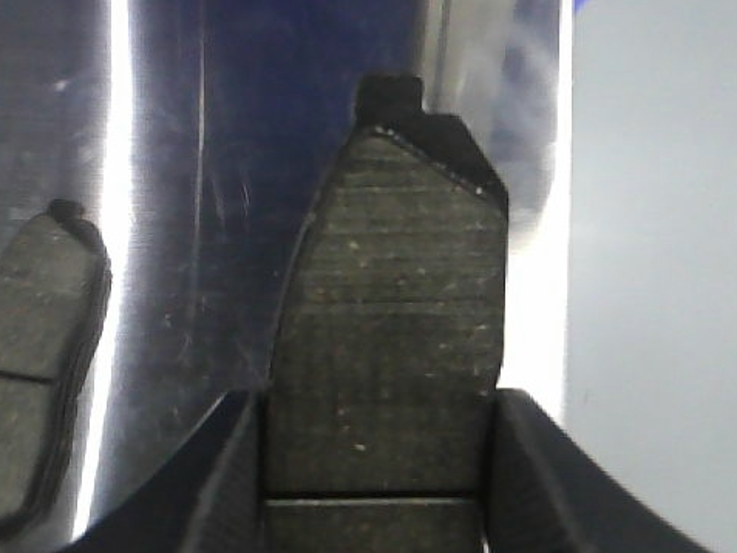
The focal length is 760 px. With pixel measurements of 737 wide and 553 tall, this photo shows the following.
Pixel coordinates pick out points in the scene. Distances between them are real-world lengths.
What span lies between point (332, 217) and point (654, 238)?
1.132 m

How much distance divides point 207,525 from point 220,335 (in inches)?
7.04

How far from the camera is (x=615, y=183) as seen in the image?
3.884 feet

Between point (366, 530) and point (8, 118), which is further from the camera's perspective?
point (8, 118)

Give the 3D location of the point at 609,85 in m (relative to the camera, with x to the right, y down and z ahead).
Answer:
(0.387, -0.307, 1.216)

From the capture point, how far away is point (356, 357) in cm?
11.2

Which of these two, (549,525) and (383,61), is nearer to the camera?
(549,525)

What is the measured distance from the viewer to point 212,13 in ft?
0.948

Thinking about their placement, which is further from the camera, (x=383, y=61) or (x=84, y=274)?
(x=383, y=61)

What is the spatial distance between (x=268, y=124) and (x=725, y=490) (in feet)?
3.300

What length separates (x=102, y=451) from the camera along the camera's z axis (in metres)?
0.251

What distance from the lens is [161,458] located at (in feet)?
0.822

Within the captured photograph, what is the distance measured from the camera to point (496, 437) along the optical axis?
4.43 inches

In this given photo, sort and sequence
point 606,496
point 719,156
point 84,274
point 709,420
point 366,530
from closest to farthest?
point 606,496 → point 366,530 → point 84,274 → point 709,420 → point 719,156

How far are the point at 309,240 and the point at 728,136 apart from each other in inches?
49.16

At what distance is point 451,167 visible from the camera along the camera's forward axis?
0.381ft

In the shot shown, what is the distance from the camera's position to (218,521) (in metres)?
0.091

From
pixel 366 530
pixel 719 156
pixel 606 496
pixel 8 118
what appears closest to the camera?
pixel 606 496

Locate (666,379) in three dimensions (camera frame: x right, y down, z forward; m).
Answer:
(0.424, 0.146, 1.087)

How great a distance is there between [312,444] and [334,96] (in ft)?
0.640

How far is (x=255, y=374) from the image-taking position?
25.7 cm

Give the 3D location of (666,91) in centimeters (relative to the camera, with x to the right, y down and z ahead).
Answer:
(47.8, -29.7, 121.5)

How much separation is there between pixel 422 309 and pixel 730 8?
1.359m
